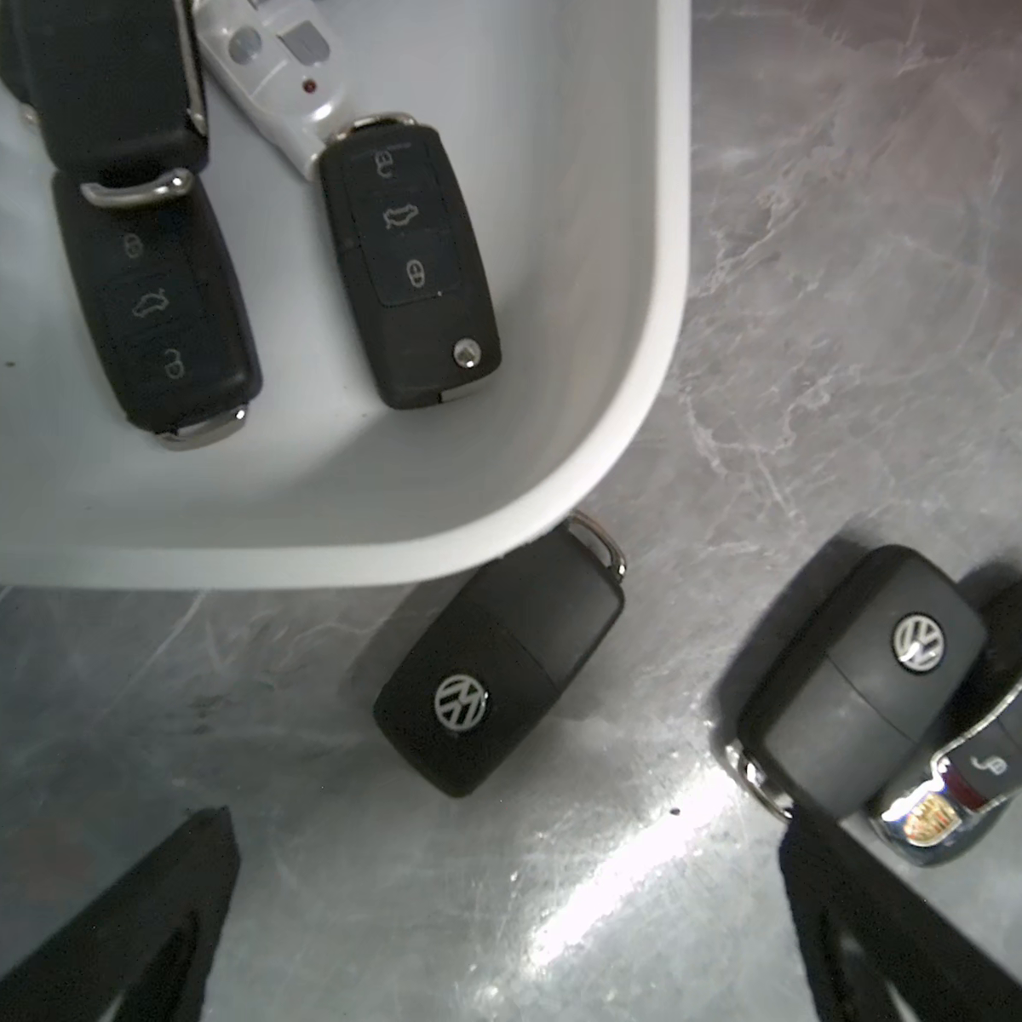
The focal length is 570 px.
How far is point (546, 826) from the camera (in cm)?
14.7
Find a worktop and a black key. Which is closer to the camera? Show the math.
Worktop: pixel (970, 308), depth ≈ 16.4 cm
Black key: pixel (497, 679), depth ≈ 13.4 cm
Compare the depths: 13.4 < 16.4
Closer to the camera: black key
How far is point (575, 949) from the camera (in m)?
0.145
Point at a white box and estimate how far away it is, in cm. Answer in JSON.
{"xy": [668, 266], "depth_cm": 9.0}
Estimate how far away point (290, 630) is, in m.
0.149
